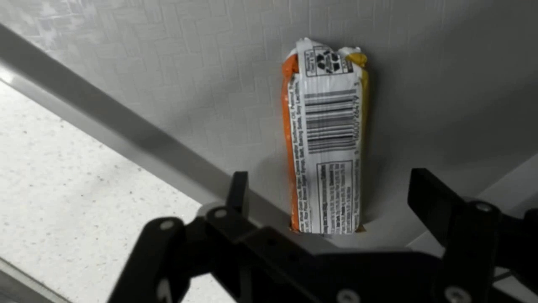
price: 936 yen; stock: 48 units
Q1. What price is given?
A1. 936 yen

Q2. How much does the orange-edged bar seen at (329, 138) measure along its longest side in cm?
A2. Approximately 10.8 centimeters

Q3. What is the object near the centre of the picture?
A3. A wrapped snack bar

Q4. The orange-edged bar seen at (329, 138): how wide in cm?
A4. Approximately 4.1 centimeters

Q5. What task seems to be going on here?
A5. A gripper seems to be reaching to pick up a wrapped item.

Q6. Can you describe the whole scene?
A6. A wrapped item with a barcode and printed text on its label lies on a grey, textured surface. Black gripper fingers reach in from the bottom of the view. A pale speckled surface shows at the lower left, beyond a grey edge.

